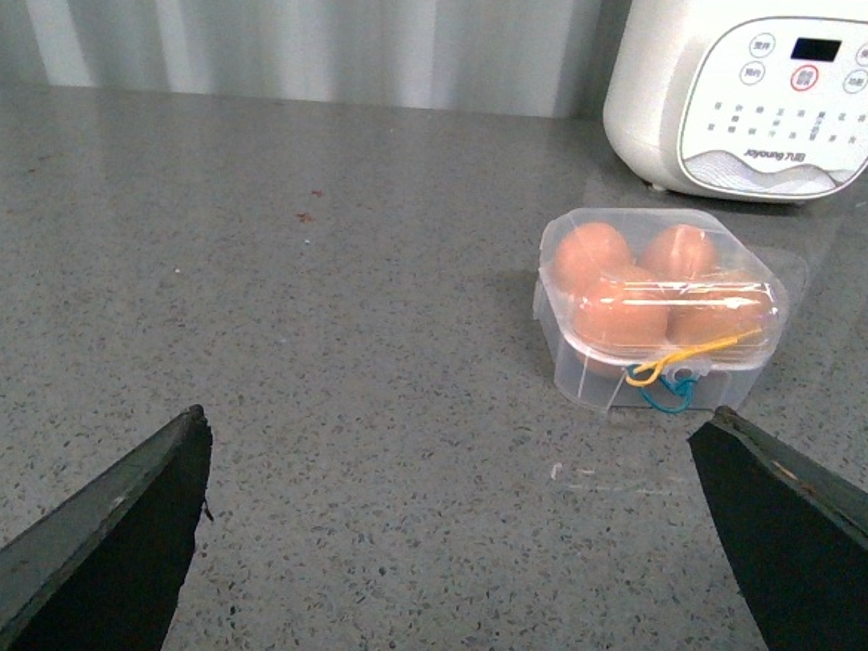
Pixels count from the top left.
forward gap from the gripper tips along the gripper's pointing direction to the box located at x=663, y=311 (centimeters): 14
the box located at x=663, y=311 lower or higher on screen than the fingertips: higher
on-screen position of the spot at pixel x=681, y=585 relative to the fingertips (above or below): below
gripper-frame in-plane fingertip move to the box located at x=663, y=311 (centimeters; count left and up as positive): [-11, -6]
